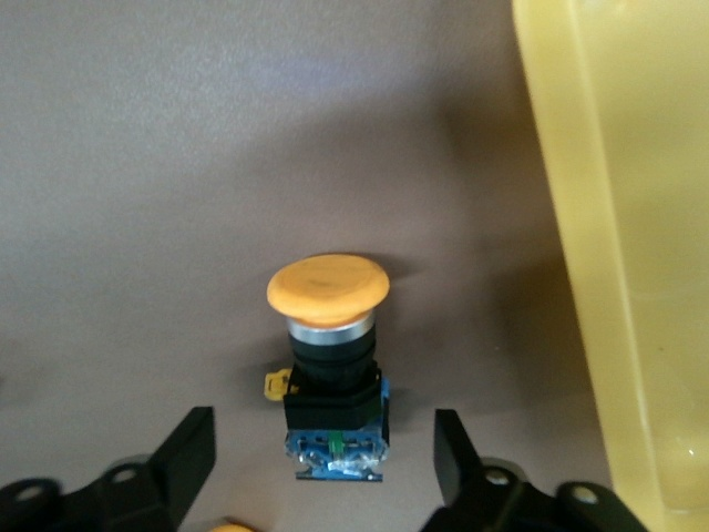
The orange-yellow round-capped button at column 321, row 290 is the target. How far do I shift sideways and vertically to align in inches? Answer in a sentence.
To aim the arm at the orange-yellow round-capped button at column 321, row 290, jog it 0.0 inches to the left and 2.2 inches up.
